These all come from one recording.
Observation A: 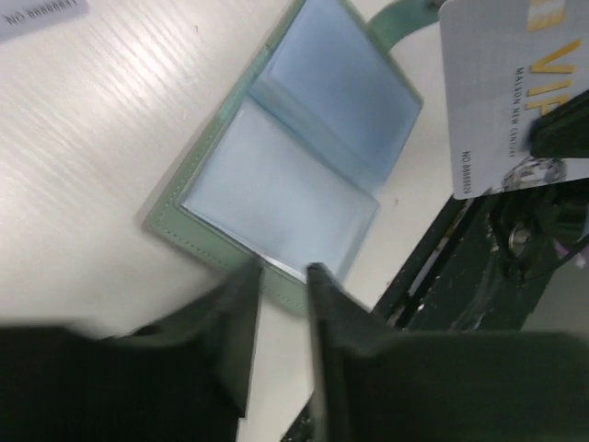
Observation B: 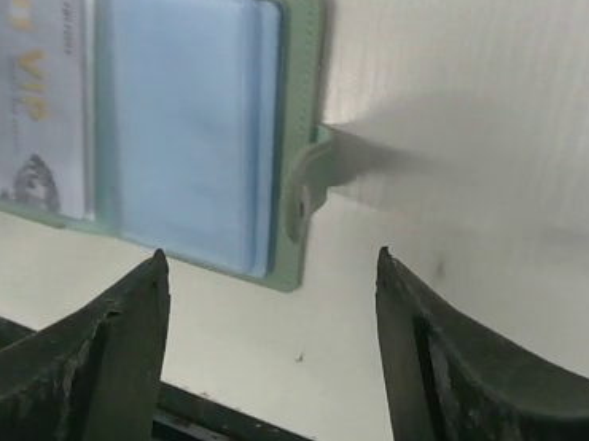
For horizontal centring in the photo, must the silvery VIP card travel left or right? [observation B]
right
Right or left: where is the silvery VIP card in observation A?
right
